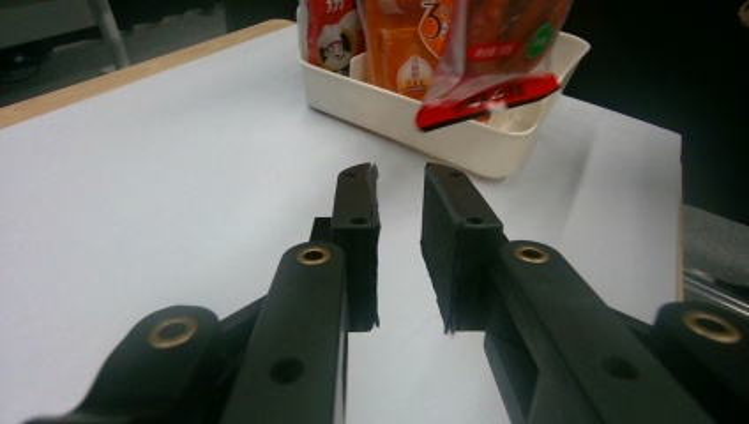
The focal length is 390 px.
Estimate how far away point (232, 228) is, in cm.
26.4
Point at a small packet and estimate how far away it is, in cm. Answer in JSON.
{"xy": [334, 23], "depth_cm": 32.8}
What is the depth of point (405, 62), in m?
0.32
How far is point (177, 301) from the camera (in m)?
0.22
